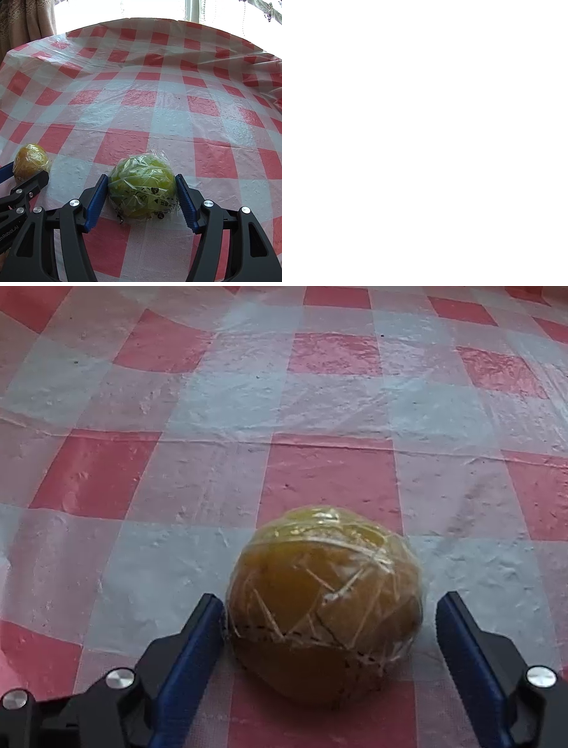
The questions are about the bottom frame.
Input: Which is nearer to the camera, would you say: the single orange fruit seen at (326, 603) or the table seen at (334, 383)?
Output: the single orange fruit
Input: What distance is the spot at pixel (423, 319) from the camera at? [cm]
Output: ~27.0 centimeters
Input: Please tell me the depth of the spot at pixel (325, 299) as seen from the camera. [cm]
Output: ~29.5 centimeters
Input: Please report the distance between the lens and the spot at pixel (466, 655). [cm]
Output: ~8.7 centimeters
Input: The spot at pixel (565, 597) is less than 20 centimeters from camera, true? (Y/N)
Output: Y
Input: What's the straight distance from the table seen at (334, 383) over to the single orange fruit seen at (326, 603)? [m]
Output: ~0.149 meters
